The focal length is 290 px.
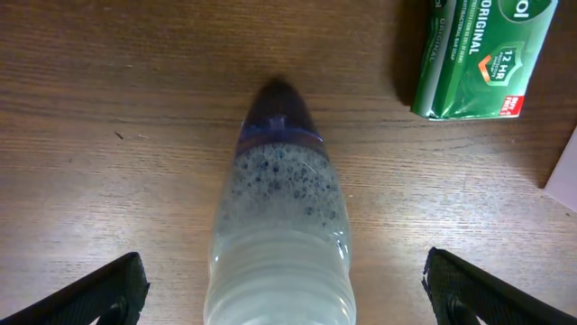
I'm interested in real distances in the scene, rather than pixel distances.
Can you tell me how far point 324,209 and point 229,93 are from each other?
114 millimetres

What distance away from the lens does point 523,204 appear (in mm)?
216

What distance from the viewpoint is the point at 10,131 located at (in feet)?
0.584

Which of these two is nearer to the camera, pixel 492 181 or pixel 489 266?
pixel 492 181

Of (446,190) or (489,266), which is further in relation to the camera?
(489,266)

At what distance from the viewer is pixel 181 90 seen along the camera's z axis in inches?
6.79

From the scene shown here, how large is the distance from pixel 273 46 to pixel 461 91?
4.06 inches

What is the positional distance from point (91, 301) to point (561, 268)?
332mm

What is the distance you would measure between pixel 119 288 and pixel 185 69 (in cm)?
12.5

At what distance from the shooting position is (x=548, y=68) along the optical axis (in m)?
0.175

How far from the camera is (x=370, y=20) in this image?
16.1 centimetres

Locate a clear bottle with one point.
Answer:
(279,226)

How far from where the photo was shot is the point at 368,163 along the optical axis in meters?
0.197

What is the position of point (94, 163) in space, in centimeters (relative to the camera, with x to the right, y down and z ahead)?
(-12.7, 0.0, 18.9)

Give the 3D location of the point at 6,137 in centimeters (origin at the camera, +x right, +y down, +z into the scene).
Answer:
(-17.5, -1.6, 18.0)

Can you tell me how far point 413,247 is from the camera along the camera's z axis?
0.229m

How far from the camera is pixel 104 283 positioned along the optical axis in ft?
0.243

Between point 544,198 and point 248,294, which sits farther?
point 544,198
